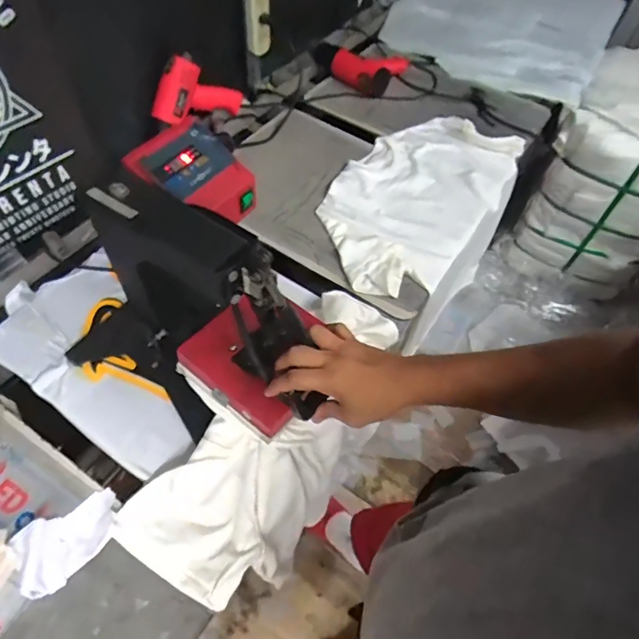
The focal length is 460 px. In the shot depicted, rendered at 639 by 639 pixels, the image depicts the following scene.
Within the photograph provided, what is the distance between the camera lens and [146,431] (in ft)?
2.281

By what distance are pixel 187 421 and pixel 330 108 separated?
90.1cm

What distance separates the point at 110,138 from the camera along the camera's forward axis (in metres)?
0.935

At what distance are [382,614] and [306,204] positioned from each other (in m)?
0.745

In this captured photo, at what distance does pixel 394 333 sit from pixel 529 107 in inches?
37.37

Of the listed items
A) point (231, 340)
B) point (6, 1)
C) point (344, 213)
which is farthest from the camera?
point (344, 213)

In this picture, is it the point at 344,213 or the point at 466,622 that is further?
the point at 344,213

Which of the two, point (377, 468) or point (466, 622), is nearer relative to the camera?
point (466, 622)

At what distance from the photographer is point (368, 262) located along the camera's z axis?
3.025ft

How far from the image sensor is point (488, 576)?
30.3 cm

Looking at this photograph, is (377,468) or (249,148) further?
(377,468)

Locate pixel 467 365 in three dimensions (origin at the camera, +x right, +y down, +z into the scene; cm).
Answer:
(15.0, 4.7, 46.5)

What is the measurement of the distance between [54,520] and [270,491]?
0.286m

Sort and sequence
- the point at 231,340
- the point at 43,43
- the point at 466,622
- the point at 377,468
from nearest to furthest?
1. the point at 466,622
2. the point at 231,340
3. the point at 43,43
4. the point at 377,468

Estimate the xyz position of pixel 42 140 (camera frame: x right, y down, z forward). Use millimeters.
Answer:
(-482, -311, 801)

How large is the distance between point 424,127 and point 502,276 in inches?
42.74

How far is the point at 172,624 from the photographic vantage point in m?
0.570

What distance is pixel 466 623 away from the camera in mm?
300

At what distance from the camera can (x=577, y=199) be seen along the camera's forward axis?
5.563 feet

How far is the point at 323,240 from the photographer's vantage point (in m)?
0.934

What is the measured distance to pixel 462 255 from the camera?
1316 millimetres

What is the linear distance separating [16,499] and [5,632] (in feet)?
0.510

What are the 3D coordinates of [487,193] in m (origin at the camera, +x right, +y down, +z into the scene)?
(0.401, -0.300, 1.100)
